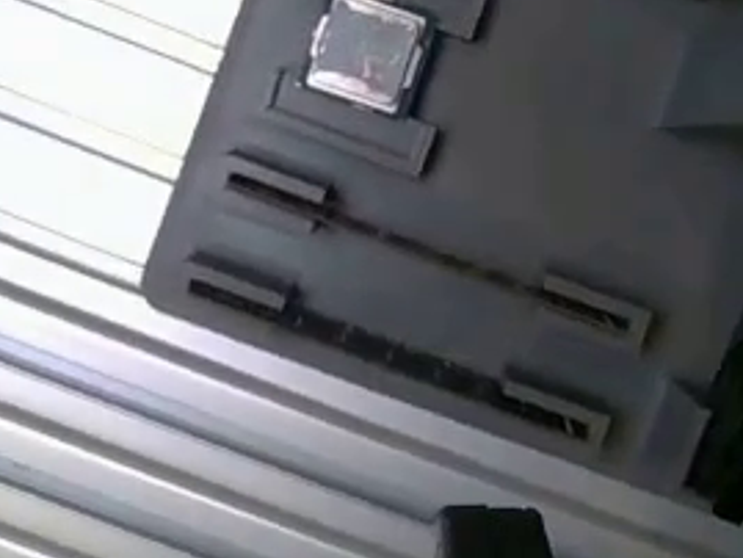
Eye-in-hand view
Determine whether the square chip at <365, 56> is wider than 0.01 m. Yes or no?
yes
